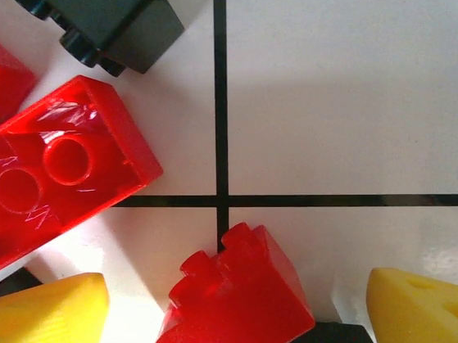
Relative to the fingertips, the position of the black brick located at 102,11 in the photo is higher.
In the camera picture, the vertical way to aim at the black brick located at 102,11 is up.
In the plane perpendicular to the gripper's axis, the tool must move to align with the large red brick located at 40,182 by 5.1cm left and 3.2cm up.
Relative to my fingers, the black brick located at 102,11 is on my left.
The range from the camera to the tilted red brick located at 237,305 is 8.1cm.
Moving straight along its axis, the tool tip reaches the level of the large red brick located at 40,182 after 0.6cm.
